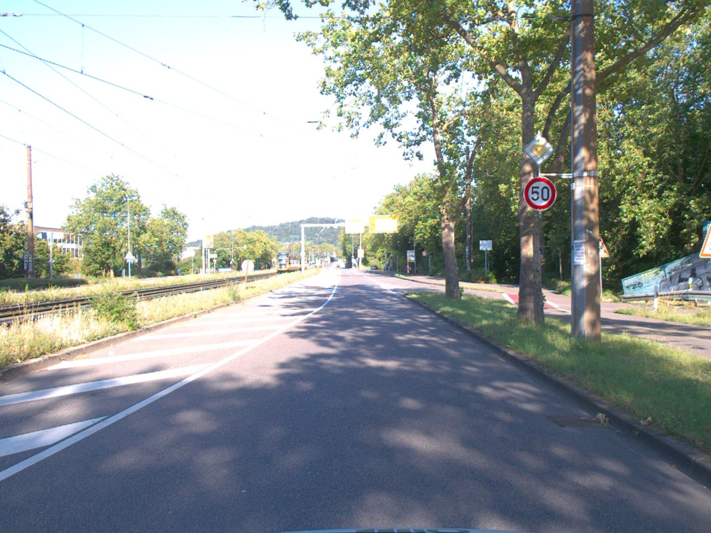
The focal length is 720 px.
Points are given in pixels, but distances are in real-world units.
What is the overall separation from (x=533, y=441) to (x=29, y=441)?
4.38m

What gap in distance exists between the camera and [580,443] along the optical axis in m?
6.32

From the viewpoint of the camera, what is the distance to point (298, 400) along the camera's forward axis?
8.22m

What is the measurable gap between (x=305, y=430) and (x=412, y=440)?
3.43 feet

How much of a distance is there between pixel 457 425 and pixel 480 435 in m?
0.45

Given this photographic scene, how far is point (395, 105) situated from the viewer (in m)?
26.3

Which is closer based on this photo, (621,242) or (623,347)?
(623,347)

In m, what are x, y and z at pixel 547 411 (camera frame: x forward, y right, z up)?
(7.72, 2.08, -1.50)

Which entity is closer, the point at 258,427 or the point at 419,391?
the point at 258,427

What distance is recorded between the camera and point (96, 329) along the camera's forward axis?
13.4 meters

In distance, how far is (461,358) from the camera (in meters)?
12.0

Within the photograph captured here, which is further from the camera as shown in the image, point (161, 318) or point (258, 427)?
point (161, 318)

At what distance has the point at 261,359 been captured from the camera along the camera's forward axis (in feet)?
38.5

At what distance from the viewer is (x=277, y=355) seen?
1238cm

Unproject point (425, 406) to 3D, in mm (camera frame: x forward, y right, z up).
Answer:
(7886, 764, -1470)

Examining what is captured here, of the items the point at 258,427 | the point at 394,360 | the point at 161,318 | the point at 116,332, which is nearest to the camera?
the point at 258,427

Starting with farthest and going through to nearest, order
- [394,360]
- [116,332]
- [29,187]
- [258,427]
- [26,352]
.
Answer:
[29,187]
[116,332]
[394,360]
[26,352]
[258,427]

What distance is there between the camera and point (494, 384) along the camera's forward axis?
9.39 metres

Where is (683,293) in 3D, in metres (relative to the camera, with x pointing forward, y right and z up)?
(32.63, 15.08, -1.19)

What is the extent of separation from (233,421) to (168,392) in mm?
1911

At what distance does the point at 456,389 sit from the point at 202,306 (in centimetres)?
1419

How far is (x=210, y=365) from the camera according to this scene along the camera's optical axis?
11016 millimetres

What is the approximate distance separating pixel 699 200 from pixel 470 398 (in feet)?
94.0
